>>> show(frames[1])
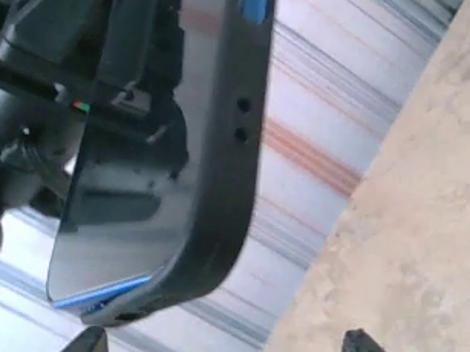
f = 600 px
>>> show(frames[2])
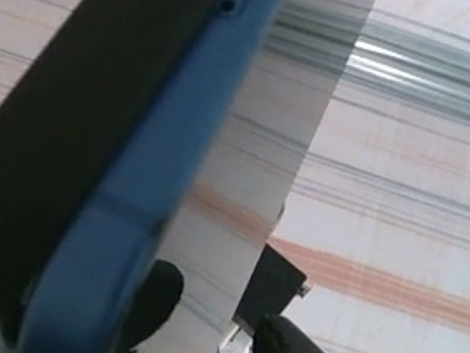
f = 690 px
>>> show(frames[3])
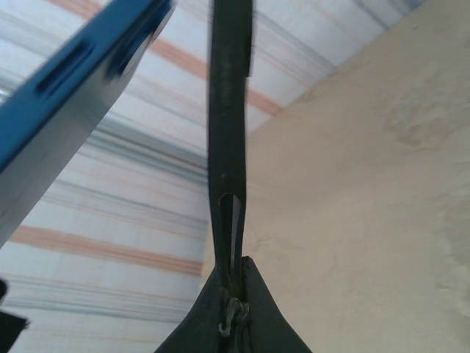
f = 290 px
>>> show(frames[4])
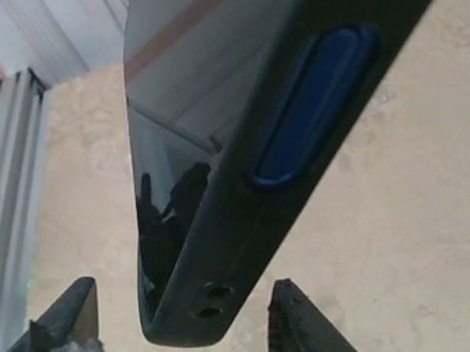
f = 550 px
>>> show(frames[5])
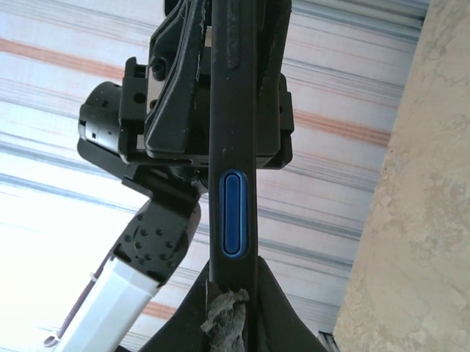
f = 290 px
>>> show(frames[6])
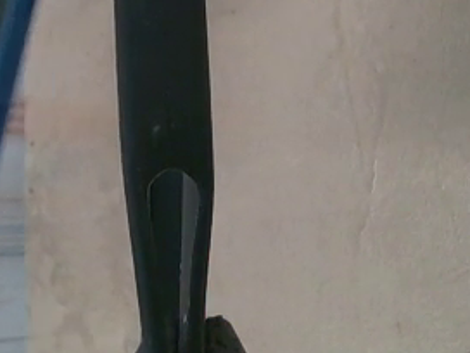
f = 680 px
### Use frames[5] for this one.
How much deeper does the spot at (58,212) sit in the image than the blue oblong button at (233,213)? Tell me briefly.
0.607 m, approximately.

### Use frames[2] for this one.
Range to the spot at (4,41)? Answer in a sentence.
Its depth is about 0.735 m.

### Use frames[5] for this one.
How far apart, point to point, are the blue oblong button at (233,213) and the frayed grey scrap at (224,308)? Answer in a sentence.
The distance is about 0.022 m.

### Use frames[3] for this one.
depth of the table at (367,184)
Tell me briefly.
0.338 m.

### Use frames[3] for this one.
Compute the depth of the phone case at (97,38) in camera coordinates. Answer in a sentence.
I'd estimate 0.066 m.

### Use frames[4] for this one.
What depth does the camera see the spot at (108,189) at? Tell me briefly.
Roughly 0.535 m from the viewpoint.

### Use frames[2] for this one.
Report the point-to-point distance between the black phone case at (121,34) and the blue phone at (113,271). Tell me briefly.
Roughly 0.019 m in a straight line.

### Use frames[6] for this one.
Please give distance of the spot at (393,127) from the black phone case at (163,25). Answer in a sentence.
It comes to 0.146 m.

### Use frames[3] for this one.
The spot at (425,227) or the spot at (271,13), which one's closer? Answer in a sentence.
The spot at (425,227) is closest.

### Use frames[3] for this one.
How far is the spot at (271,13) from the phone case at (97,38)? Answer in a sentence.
I'd say 0.383 m.

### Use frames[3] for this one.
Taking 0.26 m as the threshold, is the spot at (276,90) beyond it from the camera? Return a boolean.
True

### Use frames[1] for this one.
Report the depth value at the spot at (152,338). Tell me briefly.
0.730 m from the camera.

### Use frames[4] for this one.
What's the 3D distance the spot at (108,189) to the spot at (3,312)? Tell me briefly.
roughly 0.145 m

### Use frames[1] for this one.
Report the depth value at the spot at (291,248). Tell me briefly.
Roughly 0.761 m.

